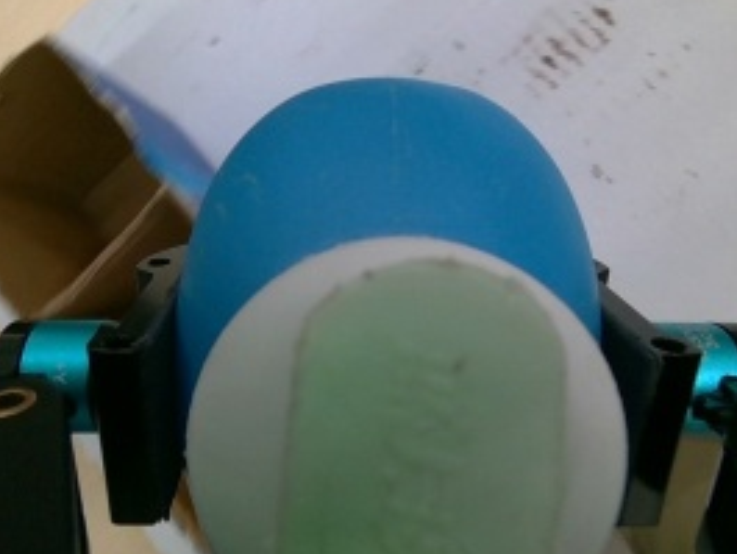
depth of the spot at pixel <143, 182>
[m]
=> Approx. 0.434 metres
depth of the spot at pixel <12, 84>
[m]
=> Approx. 0.283 metres
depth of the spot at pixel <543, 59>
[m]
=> Approx. 0.418 metres
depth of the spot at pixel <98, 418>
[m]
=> Approx. 0.079 metres
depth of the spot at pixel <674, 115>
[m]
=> Approx. 0.414 metres
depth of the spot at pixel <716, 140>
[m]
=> Approx. 0.413 metres
